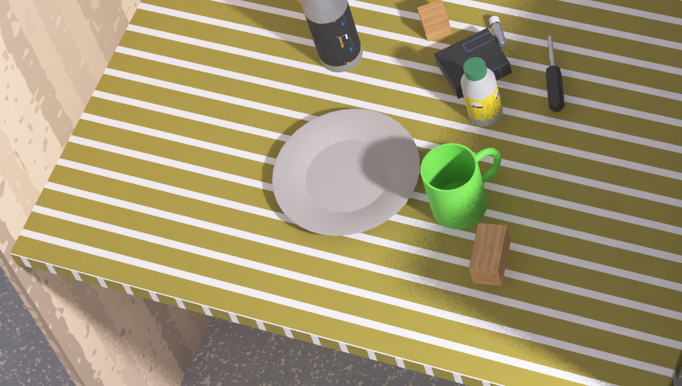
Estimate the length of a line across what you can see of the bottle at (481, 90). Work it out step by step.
Actual span: about 4.5 cm
Edge pixels: (464, 95), (497, 87)
Span in pixels = sqrt((497 - 464)^2 + (95 - 87)^2) = 34 px
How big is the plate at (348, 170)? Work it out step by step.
Actual span: about 20.4 cm
Edge pixels: (275, 198), (415, 146)
Span in pixels = sqrt((415 - 275)^2 + (198 - 146)^2) = 149 px
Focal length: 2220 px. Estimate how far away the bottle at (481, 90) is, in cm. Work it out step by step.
Depth = focal length * actual span / span in pixels = 2220 * 4.5 / 34 = 293.8 cm
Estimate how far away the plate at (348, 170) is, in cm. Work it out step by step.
Depth = focal length * actual span / span in pixels = 2220 * 20.4 / 149 = 303.9 cm
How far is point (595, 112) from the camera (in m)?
3.018
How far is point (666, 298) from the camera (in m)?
2.846
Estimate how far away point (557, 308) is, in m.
2.868
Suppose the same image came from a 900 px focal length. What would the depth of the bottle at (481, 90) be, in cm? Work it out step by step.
Depth = focal length * actual span / span in pixels = 900 * 4.5 / 34 = 119.1 cm
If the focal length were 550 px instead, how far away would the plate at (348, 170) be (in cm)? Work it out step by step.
Depth = focal length * actual span / span in pixels = 550 * 20.4 / 149 = 75.3 cm
